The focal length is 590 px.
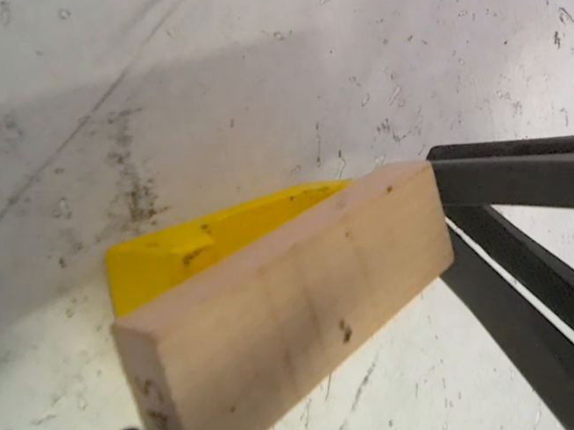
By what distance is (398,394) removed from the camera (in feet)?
0.64

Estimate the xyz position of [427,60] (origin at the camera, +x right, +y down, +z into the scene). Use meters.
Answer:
(0.052, -0.054, 0.209)

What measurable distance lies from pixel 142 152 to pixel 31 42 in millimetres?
31

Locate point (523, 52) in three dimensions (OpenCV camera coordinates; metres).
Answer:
(0.110, -0.071, 0.257)

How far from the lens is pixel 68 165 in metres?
0.13

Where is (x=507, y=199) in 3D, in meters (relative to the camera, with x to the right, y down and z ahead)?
(0.053, -0.004, 0.136)

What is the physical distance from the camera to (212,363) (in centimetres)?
9.8

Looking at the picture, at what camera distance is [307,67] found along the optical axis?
0.17 metres

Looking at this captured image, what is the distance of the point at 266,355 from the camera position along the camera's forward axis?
10.5 cm

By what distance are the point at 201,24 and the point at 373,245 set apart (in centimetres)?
6.9

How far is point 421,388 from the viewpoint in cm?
20.3

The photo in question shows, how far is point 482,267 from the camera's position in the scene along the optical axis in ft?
0.47

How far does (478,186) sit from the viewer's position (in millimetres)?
142

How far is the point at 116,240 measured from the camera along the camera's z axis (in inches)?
5.35

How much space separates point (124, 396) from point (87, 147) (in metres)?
0.05

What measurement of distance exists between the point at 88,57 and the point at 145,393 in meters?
0.07
